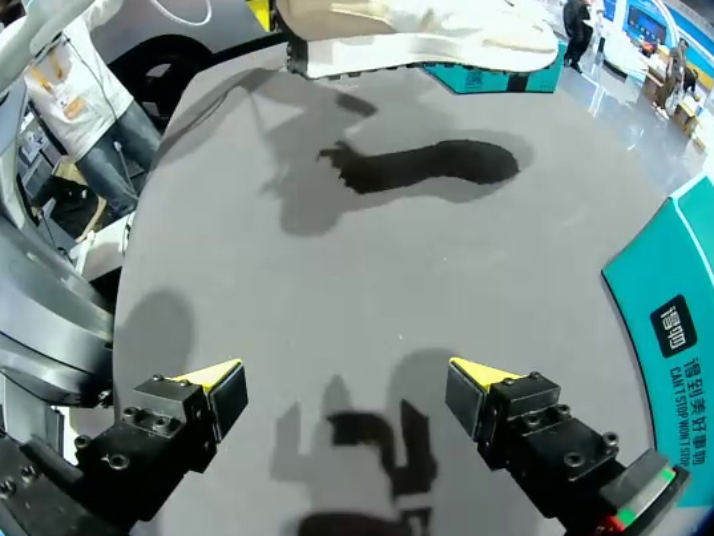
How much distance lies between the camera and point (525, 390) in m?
0.065

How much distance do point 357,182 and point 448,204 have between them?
11.5 centimetres

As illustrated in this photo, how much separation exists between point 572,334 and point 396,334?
0.188m

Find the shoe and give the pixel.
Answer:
(408, 8)

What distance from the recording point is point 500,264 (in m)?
0.269

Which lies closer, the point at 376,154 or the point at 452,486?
the point at 452,486

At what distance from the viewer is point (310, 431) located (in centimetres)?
21.0

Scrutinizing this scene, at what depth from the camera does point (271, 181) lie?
35.6 cm

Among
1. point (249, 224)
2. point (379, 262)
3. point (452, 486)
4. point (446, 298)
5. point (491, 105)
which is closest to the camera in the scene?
point (452, 486)

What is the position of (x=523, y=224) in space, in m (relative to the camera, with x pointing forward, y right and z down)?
(0.289, 0.196, -0.051)

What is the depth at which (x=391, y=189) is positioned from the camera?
32.8 centimetres

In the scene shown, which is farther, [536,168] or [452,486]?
[536,168]

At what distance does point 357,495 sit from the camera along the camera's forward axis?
0.179m

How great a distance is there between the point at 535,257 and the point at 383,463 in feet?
0.840

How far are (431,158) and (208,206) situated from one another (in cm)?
31.5

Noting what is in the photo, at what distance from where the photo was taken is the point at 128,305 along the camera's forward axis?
0.285m

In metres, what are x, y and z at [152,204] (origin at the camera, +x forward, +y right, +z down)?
(0.373, -0.342, -0.106)

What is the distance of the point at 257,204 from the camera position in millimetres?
339
